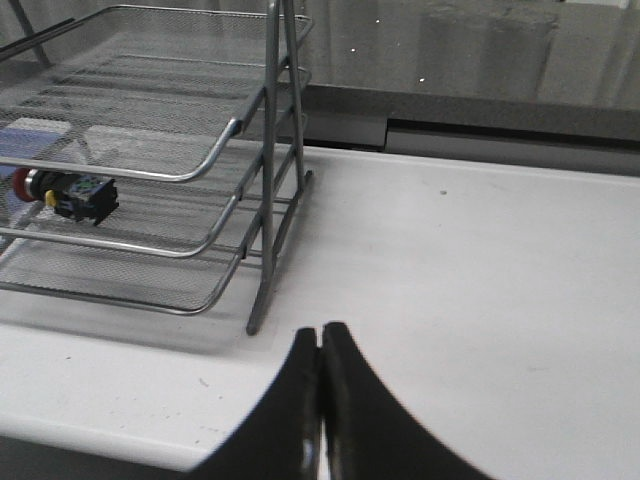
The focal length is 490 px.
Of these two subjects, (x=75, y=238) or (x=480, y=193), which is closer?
(x=75, y=238)

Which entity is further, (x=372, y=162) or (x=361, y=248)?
(x=372, y=162)

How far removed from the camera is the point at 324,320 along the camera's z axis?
1.488 ft

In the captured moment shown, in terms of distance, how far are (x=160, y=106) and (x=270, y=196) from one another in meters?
0.131

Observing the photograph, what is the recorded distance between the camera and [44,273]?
47.4 centimetres

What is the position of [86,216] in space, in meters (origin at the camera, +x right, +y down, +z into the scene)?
(-0.185, -0.010, 0.399)

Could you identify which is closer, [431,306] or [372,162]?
[431,306]

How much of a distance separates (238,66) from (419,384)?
0.382 m

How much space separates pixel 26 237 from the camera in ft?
1.267

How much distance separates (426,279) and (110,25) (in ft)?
1.547

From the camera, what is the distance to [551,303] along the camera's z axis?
477mm

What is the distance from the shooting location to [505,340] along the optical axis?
439mm

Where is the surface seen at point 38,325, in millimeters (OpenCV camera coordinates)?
(-247, 86, 441)

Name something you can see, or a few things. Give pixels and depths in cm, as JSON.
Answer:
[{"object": "rack", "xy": [151, 120], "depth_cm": 42.4}, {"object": "button", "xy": [73, 193], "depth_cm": 39.0}]

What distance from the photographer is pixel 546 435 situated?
1.204 feet

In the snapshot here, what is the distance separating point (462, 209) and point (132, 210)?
1.288 ft

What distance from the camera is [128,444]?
35.5 cm

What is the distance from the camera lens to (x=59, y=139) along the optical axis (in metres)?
0.397
